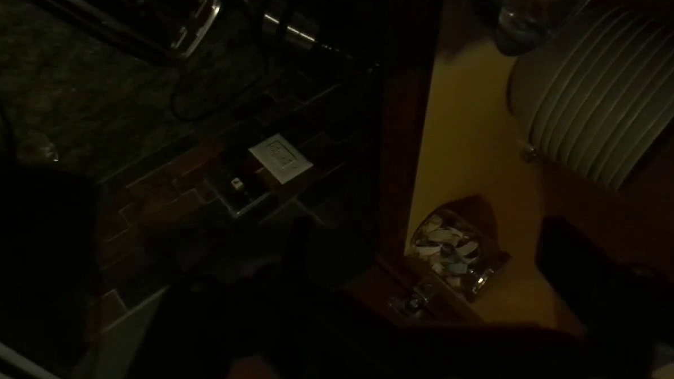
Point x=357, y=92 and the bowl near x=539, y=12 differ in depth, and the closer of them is the bowl near x=539, y=12.
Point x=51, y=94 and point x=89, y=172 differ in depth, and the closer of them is point x=51, y=94.
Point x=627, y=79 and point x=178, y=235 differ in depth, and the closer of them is point x=627, y=79.
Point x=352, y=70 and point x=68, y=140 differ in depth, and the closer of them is point x=68, y=140.
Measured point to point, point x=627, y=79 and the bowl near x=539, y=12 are 124 millimeters apart.
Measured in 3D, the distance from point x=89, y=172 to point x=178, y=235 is 213 millimeters.
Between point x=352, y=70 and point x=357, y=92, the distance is 104 millimeters.
